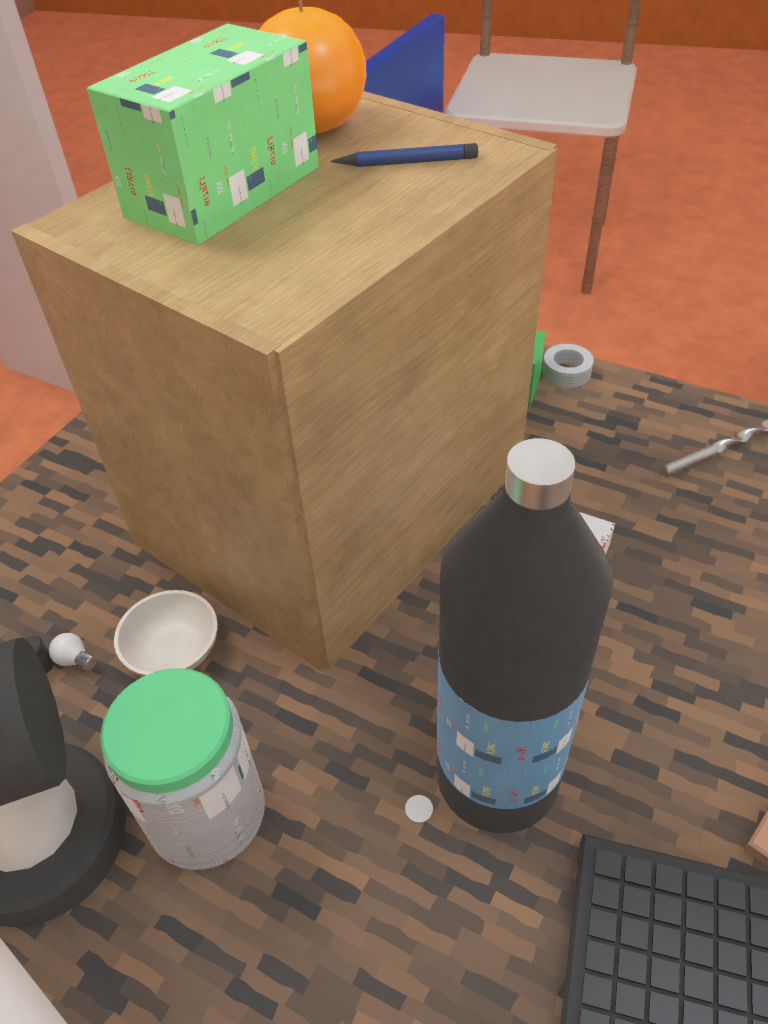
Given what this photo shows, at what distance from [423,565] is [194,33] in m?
3.95

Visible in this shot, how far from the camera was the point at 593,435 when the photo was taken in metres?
0.84

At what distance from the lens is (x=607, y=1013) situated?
1.598 ft

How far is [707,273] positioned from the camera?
7.742 feet

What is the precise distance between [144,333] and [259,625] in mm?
275

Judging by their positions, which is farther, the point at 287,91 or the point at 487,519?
the point at 287,91

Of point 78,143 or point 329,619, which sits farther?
point 78,143

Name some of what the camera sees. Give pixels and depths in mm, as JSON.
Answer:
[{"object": "coin", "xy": [419, 809], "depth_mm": 585}]

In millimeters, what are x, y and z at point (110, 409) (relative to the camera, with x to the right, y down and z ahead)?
(-200, -75, 613)

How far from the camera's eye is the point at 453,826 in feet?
1.90

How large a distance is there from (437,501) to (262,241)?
0.26 meters

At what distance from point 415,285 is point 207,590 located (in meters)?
0.34

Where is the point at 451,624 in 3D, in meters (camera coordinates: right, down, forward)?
(0.035, 0.058, 0.433)

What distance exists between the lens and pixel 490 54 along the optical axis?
230.4 centimetres

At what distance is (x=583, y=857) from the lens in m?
0.55

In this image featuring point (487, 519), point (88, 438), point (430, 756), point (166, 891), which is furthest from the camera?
point (88, 438)

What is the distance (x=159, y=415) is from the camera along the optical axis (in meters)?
0.57

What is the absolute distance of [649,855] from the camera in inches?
21.53
